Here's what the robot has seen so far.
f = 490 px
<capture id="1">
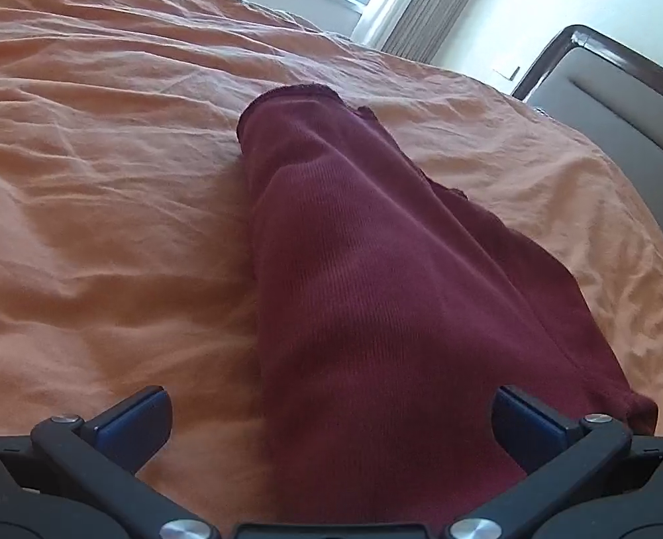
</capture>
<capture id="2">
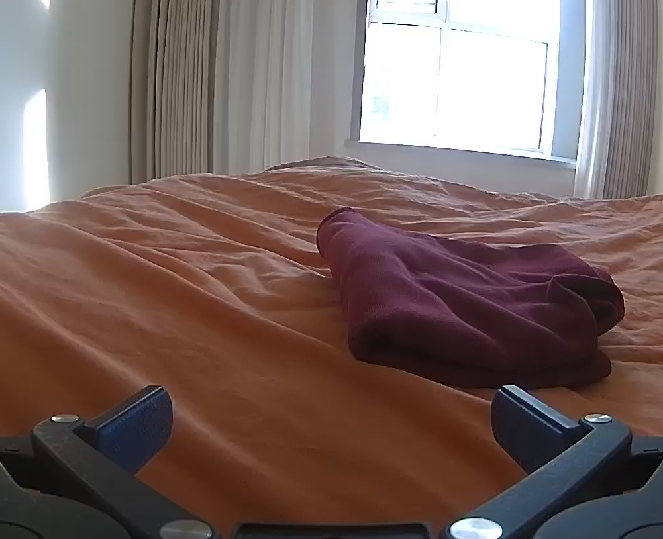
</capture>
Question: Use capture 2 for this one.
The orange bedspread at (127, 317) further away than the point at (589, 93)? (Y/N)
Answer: N.

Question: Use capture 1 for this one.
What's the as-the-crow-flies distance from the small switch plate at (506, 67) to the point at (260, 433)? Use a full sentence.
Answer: Between the small switch plate at (506, 67) and the point at (260, 433), the distance is 2.501 m.

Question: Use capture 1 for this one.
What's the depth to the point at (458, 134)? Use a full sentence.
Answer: The image puts the point at (458, 134) at a depth of 0.679 m.

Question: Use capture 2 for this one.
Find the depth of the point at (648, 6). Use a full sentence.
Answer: As far as I can tell, the point at (648, 6) is 2.367 m from the camera.

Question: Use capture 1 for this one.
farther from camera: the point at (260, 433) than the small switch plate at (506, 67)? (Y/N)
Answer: N.

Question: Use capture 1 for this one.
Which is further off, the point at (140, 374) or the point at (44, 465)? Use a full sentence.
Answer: Depth comparison of the point at (140, 374) and the point at (44, 465): the farther is the point at (140, 374).

